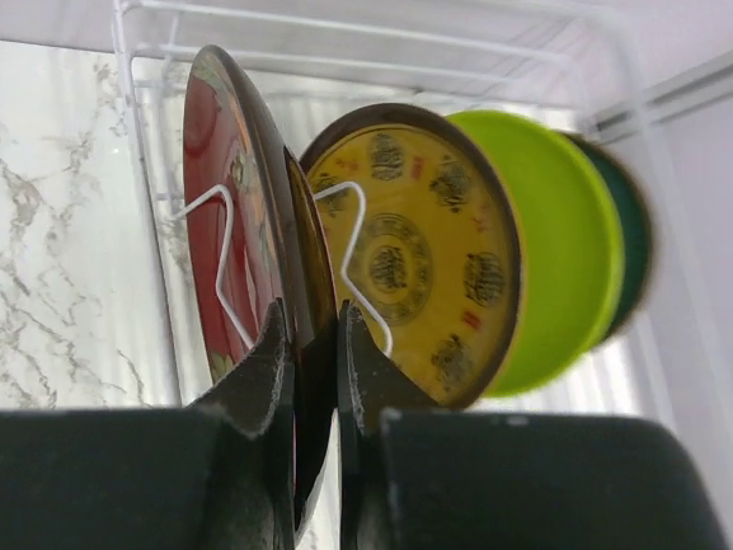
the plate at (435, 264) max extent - 128 mm.
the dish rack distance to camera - 284 mm.
